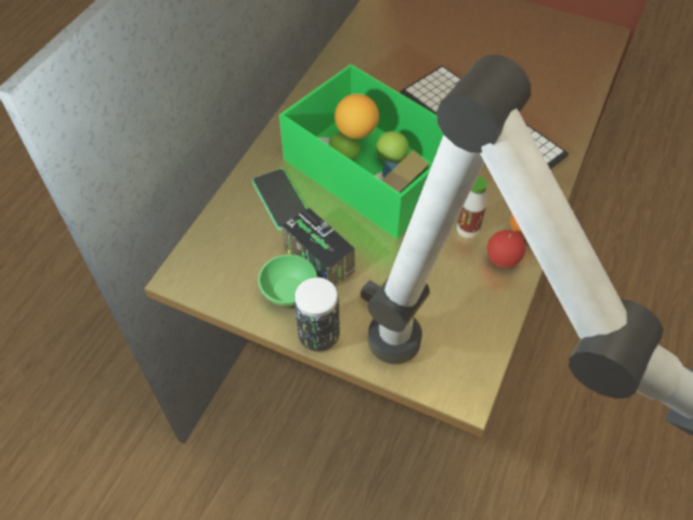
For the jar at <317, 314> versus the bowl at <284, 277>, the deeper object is the bowl.
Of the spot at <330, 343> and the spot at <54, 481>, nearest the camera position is the spot at <330, 343>.
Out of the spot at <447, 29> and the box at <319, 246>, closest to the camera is the box at <319, 246>.
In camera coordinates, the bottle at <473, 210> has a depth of 1.3 m.
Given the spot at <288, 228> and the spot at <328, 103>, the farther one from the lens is the spot at <328, 103>.
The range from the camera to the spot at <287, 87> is 1.7 m.
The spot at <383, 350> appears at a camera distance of 1.1 m.
